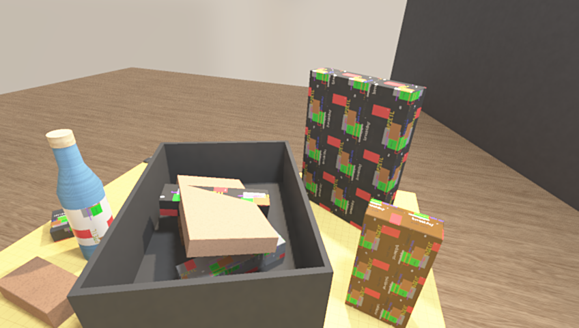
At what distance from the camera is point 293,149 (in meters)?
2.707

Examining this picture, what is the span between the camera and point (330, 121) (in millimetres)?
552

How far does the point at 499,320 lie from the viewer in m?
1.255

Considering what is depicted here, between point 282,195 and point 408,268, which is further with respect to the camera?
point 282,195

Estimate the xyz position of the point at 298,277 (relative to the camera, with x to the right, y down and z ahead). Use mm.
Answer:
(11, 140, 339)

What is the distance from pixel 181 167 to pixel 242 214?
0.930 ft

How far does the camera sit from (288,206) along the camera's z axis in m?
0.646

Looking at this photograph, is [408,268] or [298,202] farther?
[298,202]

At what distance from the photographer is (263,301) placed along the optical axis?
0.351 meters

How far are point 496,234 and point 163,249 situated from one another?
6.643ft

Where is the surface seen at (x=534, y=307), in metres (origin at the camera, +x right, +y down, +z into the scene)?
(1.175, 0.687, 1.325)

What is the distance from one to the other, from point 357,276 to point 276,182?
1.237 feet

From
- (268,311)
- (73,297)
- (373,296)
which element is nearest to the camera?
(73,297)

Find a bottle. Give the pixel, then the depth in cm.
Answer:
(80, 193), 42.1 cm

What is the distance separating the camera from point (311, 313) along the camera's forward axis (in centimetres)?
37.9

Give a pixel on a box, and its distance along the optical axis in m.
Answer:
(40,290), 0.393 m

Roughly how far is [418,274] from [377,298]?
0.081 metres

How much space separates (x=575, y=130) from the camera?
6.729 feet

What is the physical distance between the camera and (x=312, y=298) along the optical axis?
1.193 feet
